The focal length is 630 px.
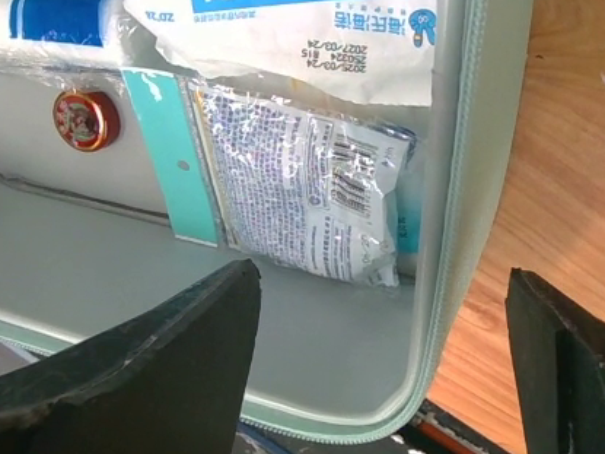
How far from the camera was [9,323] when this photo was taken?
0.767 feet

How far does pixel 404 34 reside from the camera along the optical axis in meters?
0.156

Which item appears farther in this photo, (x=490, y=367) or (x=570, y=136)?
(x=490, y=367)

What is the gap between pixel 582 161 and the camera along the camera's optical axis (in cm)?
19.1

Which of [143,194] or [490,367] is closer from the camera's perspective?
[490,367]

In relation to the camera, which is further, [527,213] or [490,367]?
[490,367]

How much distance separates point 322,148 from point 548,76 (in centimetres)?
7.3

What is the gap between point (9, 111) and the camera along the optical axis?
29.2 cm

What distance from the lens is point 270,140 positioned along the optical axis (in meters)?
0.201

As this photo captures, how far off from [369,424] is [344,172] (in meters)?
0.074

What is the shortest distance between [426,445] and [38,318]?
0.177 meters

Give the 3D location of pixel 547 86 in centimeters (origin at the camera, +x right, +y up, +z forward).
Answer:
(7.6, 4.4, 18.4)

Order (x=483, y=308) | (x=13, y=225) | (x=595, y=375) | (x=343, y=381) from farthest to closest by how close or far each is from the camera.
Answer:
(x=13, y=225) > (x=483, y=308) > (x=343, y=381) > (x=595, y=375)

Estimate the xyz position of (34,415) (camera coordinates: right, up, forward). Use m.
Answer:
(-0.026, -0.019, 0.068)

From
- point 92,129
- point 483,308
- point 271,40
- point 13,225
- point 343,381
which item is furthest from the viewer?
point 13,225

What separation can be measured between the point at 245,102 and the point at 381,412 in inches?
3.94

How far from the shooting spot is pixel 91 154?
28.2 centimetres

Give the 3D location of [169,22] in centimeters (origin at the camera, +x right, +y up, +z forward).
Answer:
(-3.6, 5.7, 18.0)

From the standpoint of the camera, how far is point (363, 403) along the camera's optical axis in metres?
0.181

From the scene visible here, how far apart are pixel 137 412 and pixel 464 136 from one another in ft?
0.247

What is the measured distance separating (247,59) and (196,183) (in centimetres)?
6.8

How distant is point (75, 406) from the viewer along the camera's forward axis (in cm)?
7.5

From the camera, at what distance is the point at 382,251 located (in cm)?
20.5
